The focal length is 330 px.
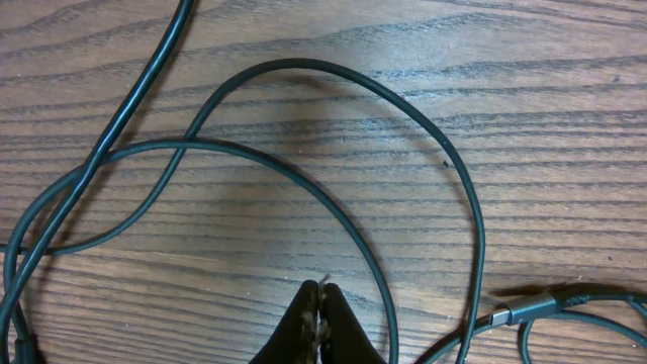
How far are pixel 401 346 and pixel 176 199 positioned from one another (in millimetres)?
125

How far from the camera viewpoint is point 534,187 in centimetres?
14.2

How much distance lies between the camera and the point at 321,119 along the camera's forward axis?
13.8 cm

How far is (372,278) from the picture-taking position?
15.1cm

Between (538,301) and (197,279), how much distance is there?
0.151 meters

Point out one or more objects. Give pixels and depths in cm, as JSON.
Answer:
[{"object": "small plug", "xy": [517, 312], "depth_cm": 13.8}]

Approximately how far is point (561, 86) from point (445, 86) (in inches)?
1.91

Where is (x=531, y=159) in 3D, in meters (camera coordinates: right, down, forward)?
(0.089, -0.010, 0.140)

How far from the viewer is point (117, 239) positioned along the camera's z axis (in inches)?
5.85

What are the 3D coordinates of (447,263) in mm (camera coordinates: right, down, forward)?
(56, 37, 149)

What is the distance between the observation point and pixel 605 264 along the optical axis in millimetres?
148

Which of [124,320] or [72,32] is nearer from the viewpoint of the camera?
[72,32]

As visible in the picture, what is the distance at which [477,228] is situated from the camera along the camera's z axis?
0.462 feet

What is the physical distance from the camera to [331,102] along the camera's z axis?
137 mm

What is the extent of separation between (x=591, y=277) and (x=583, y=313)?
0.67 inches

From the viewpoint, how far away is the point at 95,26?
13.2cm

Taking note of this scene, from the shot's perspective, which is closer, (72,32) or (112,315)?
(72,32)
